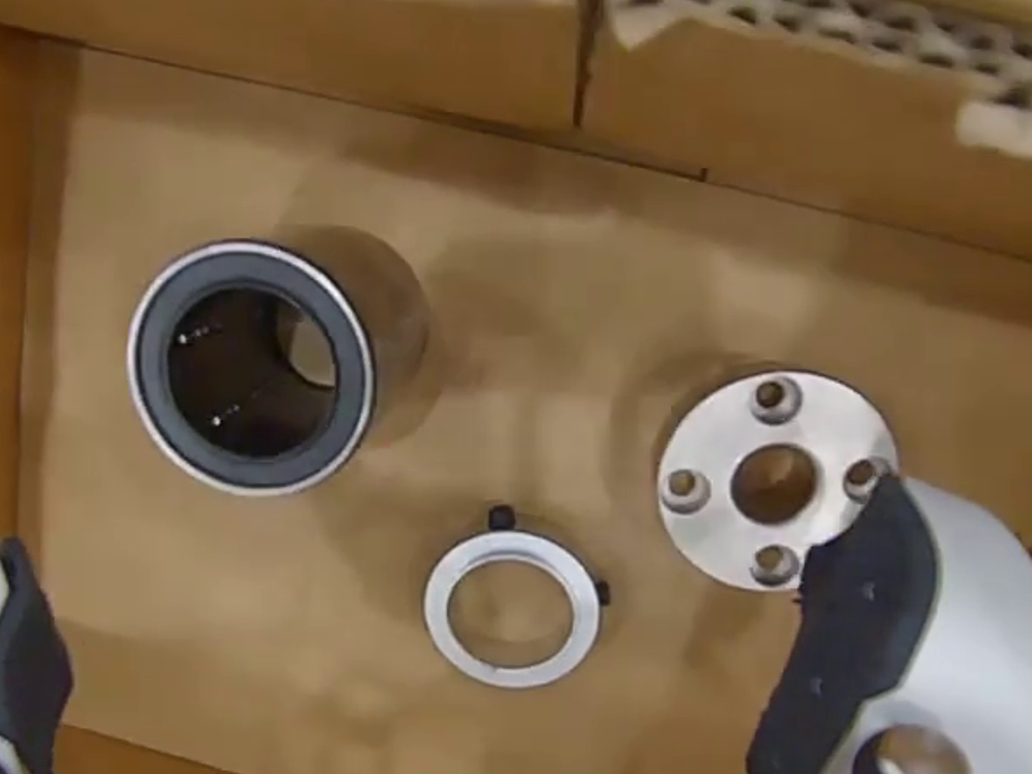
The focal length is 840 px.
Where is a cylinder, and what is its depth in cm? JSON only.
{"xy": [268, 361], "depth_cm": 21.2}
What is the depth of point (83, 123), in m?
0.22
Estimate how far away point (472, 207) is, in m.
0.21
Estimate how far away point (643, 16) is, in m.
0.07
